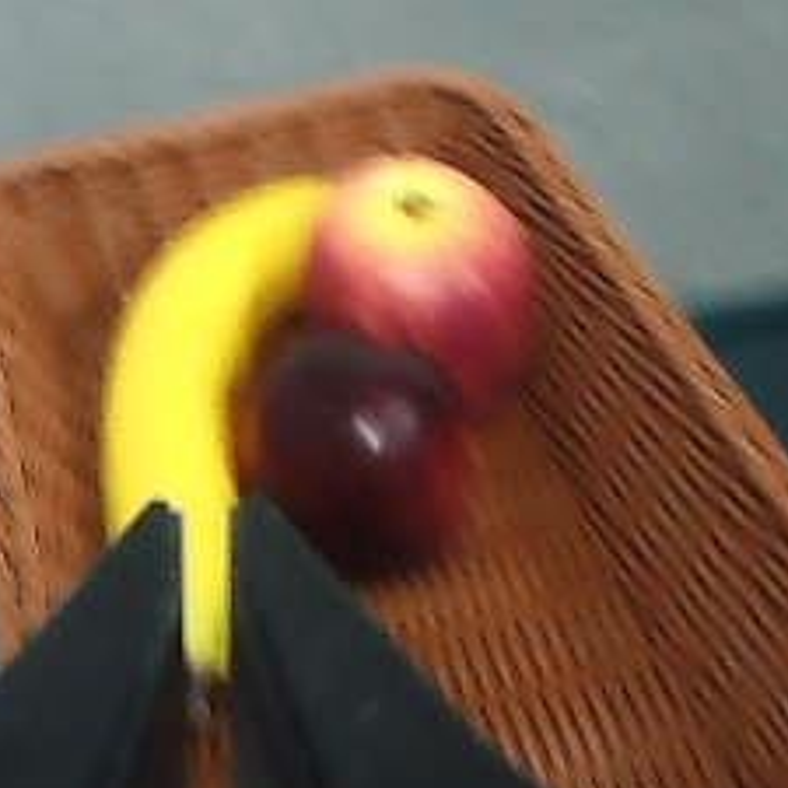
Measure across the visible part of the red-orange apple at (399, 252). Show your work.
Real span ~ 6.9 cm
Endpoints: (326, 209), (534, 332)
Apparent span = sqrt((534 - 326)**2 + (332 - 209)**2) = 242 px
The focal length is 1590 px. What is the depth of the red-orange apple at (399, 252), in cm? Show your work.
Depth = focal length * real span / apparent span = 1590 * 6.9 / 242 = 45.3 cm
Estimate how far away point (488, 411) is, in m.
0.467
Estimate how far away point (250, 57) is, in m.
0.680
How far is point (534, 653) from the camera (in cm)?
41.1
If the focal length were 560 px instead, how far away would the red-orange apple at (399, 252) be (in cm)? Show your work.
Depth = focal length * real span / apparent span = 560 * 6.9 / 242 = 16.0 cm
